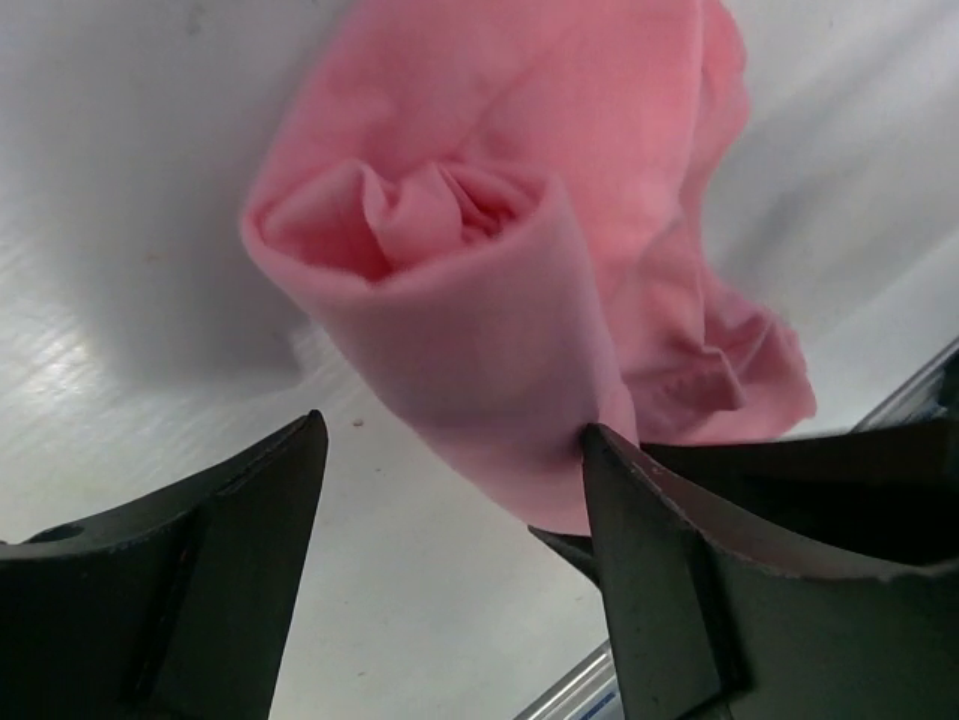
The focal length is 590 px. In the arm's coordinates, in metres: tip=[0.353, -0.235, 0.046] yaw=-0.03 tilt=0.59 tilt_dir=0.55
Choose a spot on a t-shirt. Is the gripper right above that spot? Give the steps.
T-shirt: pixel (495, 90)
Spot straight below the gripper: (454, 433)
Error right in the picture ≈ 0.020 m
Error up in the picture ≈ 0.077 m
Picture right, in the arm's axes = (cos(yaw), sin(yaw)) = (cos(-0.03), sin(-0.03)) = (1.000, -0.030)
Picture up, in the arm's axes = (-sin(yaw), cos(yaw)) = (0.030, 1.000)
Move = error right * picture right + error up * picture up = 0.020 * (1.000, -0.030) + 0.077 * (0.030, 1.000) = (0.022, 0.076) m
New position = tip + move = (0.353, -0.235) + (0.022, 0.076) = (0.375, -0.159) m
Distance to move = sqrt(0.022^2 + 0.076^2) = 0.079 m
Lined up (within 0.02 m)? 0.079 >= 0.02, so no
